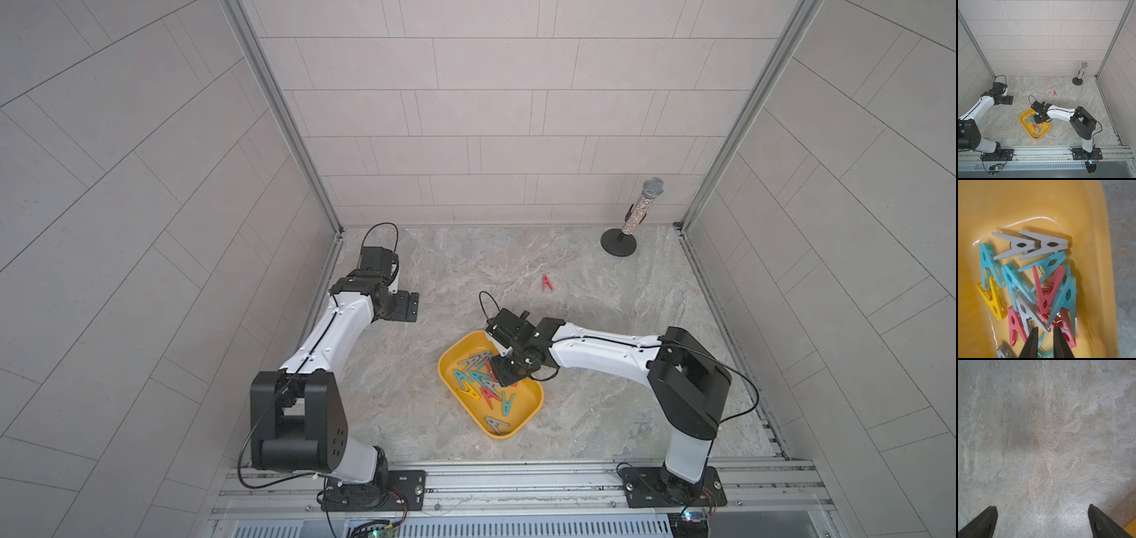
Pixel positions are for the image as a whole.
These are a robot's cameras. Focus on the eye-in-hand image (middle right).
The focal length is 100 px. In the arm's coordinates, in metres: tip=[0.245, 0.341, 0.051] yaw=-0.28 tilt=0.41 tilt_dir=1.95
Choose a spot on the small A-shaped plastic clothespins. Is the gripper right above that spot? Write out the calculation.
Small A-shaped plastic clothespins: pixel (1046, 293)
Going straight down, the gripper lands at: (1048, 325)
Gap right in the picture ≈ -0.003 m
Gap up in the picture ≈ 0.029 m
Picture right, in the arm's axes = (cos(yaw), sin(yaw)) = (cos(-0.28), sin(-0.28)) = (0.961, -0.276)
Picture up, in the arm's axes = (-sin(yaw), cos(yaw)) = (0.276, 0.961)
Move = gap right * picture right + gap up * picture up = -0.003 * (0.961, -0.276) + 0.029 * (0.276, 0.961) = (0.005, 0.029) m
Target = tip + move = (0.245, 0.341) + (0.005, 0.029) = (0.250, 0.370) m
Length of the move = sqrt(0.005^2 + 0.029^2) = 0.029 m
Lined up (within 0.02 m)? 0.029 >= 0.02, so no
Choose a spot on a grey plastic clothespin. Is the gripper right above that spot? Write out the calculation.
Grey plastic clothespin: pixel (1029, 315)
Going straight down, the gripper lands at: (1048, 325)
Gap right in the picture ≈ -0.024 m
Gap up in the picture ≈ 0.001 m
Picture right, in the arm's axes = (cos(yaw), sin(yaw)) = (cos(-0.28), sin(-0.28)) = (0.961, -0.276)
Picture up, in the arm's axes = (-sin(yaw), cos(yaw)) = (0.276, 0.961)
Move = gap right * picture right + gap up * picture up = -0.024 * (0.961, -0.276) + 0.001 * (0.276, 0.961) = (-0.023, 0.008) m
Target = tip + move = (0.245, 0.341) + (-0.023, 0.008) = (0.222, 0.349) m
Length of the move = sqrt((-0.023)^2 + 0.008^2) = 0.024 m
Lined up (within 0.02 m)? 0.024 >= 0.02, so no
